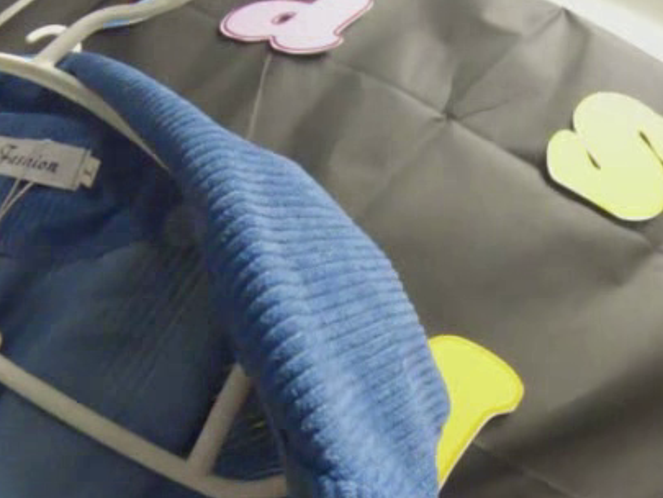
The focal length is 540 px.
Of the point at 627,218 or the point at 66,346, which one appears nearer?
the point at 66,346

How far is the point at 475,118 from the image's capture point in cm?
68.4

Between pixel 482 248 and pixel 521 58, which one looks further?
pixel 521 58

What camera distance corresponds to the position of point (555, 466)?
0.475 metres

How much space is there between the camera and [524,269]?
22.90 inches

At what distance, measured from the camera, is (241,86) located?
2.325 ft

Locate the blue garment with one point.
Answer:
(53, 430)

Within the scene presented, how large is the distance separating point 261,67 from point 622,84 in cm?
56.2

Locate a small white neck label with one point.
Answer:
[36, 162]

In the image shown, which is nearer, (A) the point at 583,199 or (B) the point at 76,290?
(B) the point at 76,290

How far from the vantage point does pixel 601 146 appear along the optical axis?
0.668 metres

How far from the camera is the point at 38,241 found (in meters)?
0.171

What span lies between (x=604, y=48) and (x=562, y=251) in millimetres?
501

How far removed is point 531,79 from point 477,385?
0.535m

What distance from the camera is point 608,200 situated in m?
0.627

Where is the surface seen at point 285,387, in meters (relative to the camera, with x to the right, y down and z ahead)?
(-0.009, 0.030, 0.098)

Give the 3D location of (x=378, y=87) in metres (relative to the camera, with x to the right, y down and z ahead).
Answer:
(0.054, -0.260, 0.708)

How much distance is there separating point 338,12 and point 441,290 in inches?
21.49

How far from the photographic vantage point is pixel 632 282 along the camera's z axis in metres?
0.575
